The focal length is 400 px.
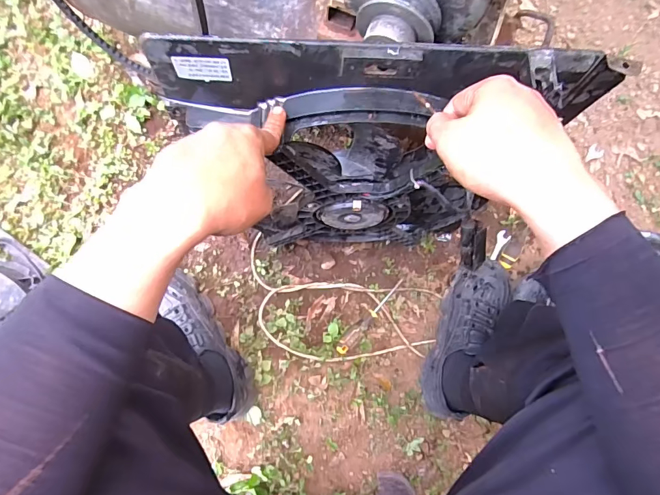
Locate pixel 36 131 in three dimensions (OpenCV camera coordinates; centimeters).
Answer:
(-54.2, -21.4, 74.3)

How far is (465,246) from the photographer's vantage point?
1.899 ft

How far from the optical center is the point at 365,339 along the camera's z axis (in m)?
0.76

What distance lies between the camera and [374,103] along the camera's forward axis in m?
0.38

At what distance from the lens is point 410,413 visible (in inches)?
29.64

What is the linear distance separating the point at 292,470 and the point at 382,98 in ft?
2.15

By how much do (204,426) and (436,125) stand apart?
2.218 ft

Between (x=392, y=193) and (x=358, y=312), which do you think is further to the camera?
(x=358, y=312)

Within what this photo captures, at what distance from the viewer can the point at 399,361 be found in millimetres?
763

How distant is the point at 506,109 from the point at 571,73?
16.2cm

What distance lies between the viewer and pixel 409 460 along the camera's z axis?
29.14 inches

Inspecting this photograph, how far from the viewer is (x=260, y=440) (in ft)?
2.39

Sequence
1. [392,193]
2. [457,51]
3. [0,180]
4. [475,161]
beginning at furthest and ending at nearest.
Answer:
[0,180], [392,193], [457,51], [475,161]

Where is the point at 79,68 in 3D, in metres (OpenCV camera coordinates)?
(-0.466, -0.333, 0.750)

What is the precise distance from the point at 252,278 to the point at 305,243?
0.393ft

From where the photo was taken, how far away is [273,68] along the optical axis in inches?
14.52

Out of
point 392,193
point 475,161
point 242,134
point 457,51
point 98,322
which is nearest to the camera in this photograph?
point 98,322

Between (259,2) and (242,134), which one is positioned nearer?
(242,134)

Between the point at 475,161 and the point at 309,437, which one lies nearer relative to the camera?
the point at 475,161

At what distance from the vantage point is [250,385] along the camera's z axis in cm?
72.9

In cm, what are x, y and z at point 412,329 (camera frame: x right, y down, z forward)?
(16.1, 16.0, 77.3)

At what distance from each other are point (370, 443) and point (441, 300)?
0.984 ft
